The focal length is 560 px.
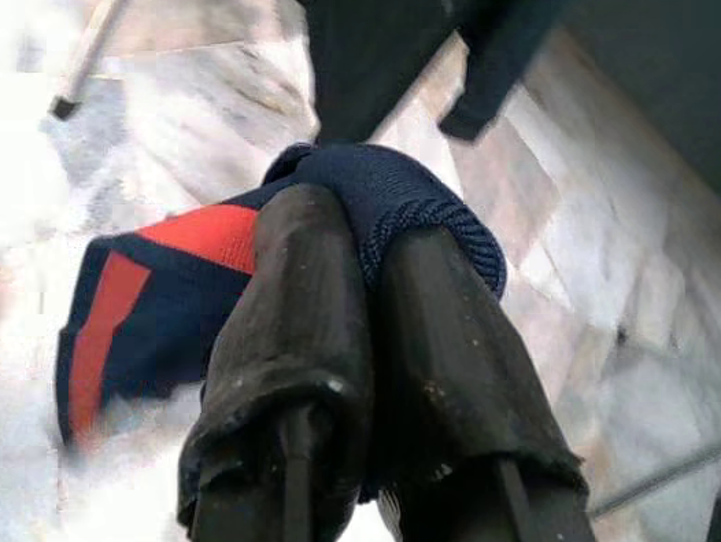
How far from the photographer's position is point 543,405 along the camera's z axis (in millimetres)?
76

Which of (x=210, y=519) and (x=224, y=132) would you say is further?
(x=224, y=132)

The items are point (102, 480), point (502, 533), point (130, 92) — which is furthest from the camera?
point (130, 92)

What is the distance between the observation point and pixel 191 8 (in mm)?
985

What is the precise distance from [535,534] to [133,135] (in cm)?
92.8

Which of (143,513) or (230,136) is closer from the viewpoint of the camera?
(143,513)

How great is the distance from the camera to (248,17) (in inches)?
40.54

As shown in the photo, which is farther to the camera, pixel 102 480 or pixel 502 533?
pixel 102 480

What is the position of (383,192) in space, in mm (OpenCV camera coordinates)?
(3, -10, 74)

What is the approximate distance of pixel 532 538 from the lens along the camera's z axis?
64 millimetres

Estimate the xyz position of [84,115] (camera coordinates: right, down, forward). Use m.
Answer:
(-0.435, -0.244, 0.848)

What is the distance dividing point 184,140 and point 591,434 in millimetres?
907

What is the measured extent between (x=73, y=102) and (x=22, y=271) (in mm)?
274

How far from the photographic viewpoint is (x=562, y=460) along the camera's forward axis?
74 mm

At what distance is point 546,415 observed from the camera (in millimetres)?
76

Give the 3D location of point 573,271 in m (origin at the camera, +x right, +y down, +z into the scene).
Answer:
(0.440, -0.001, 1.175)

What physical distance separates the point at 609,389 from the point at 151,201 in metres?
0.920

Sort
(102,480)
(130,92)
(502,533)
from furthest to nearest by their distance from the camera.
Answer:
(130,92) > (102,480) > (502,533)

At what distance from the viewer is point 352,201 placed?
76 millimetres

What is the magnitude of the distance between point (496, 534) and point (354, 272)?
35 millimetres

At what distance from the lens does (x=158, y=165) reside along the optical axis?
872 millimetres

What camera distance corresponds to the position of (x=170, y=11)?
96.6 centimetres
